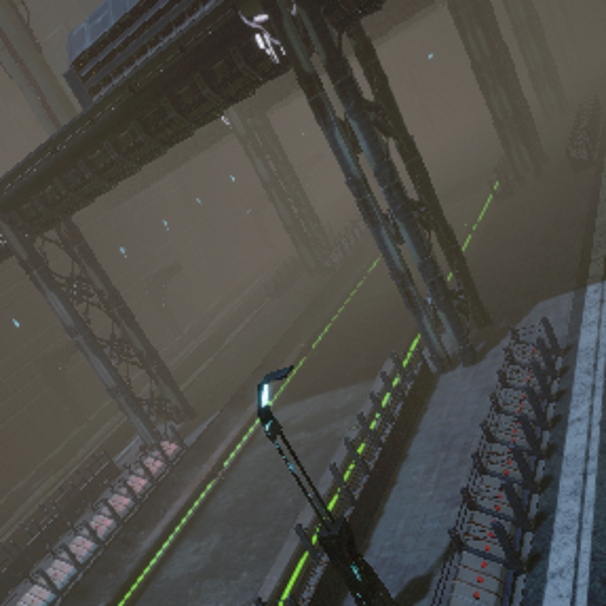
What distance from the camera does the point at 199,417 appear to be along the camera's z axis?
30365mm

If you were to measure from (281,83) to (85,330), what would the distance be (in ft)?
66.9

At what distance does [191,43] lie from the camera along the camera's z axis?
65.4 feet

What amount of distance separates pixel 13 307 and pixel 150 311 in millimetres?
11352

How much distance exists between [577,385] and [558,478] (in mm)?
3798

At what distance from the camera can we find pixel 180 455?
1058 inches

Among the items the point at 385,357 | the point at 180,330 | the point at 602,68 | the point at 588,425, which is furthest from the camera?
the point at 602,68

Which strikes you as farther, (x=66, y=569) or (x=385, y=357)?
(x=385, y=357)

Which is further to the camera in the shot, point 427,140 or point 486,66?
point 427,140

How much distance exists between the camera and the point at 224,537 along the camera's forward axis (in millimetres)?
21032

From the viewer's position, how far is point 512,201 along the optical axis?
122 ft

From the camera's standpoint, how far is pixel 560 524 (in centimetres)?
1288

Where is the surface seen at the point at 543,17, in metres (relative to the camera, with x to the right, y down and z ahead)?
(21.84, -25.25, 70.61)

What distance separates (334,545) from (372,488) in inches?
195

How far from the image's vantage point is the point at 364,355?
30341 mm

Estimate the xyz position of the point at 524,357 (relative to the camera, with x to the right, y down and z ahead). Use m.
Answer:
(5.90, 1.62, 18.69)

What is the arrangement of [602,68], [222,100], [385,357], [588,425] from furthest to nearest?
[602,68] > [385,357] > [222,100] > [588,425]

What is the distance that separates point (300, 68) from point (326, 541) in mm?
13116

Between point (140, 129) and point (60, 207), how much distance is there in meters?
5.03

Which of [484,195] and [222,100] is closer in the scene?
[222,100]

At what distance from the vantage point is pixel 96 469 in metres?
30.9

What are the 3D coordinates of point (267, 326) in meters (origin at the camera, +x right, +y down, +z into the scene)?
(-2.18, 1.59, 39.62)

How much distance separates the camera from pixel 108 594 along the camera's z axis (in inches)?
773
